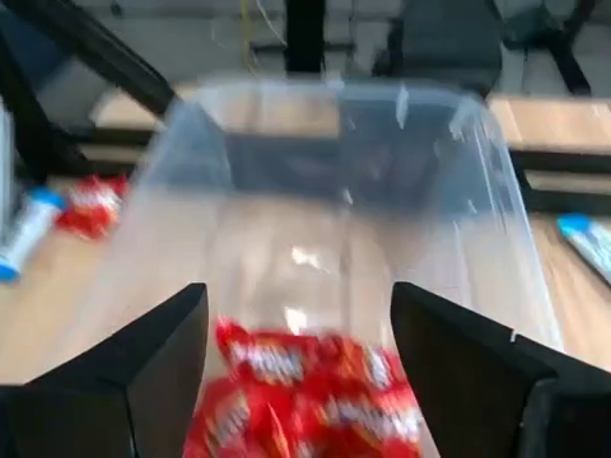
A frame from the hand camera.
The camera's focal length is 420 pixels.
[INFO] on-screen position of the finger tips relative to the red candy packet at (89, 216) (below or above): below
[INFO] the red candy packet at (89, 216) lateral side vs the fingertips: left
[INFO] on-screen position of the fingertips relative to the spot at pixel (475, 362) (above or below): above
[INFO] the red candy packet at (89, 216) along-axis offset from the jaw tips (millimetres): 276
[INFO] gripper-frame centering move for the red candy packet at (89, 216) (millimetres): left: 180 / down: 71
